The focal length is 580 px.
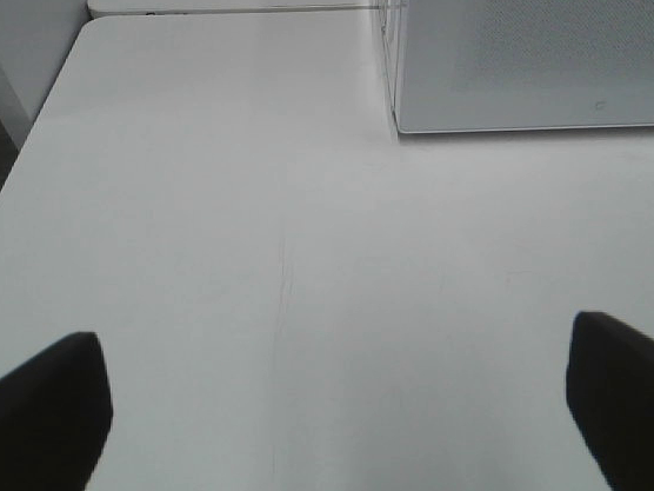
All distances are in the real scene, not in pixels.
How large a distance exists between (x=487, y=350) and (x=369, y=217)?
14.3cm

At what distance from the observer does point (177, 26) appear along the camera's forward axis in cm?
66.6

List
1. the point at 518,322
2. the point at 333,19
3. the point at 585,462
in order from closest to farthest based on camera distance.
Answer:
the point at 585,462, the point at 518,322, the point at 333,19

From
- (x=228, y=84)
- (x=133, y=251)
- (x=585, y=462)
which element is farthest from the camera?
(x=228, y=84)

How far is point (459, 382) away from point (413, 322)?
2.05 inches

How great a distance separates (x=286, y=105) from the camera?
0.569m

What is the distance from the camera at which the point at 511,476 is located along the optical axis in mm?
347

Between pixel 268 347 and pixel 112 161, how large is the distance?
247mm

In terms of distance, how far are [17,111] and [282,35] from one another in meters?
0.281

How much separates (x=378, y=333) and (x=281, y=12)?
0.438 metres

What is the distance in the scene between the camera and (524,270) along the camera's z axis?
0.435 m

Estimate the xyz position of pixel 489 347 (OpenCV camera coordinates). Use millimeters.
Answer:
(111, 70, 398)

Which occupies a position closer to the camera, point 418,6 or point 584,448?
point 584,448

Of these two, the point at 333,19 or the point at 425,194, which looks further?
the point at 333,19

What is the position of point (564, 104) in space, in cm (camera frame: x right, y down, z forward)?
(20.3, -12.1, 49.1)

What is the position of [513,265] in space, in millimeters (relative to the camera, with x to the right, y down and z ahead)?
(141, 15, 439)

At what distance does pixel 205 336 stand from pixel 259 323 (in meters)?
0.038

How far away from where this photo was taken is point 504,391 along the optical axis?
37.8cm

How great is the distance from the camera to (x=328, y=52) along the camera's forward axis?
623mm

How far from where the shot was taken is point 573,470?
34.7 cm

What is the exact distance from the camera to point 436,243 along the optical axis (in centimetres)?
45.5

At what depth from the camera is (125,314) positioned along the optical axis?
1.403ft

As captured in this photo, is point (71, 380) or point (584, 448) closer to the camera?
point (71, 380)
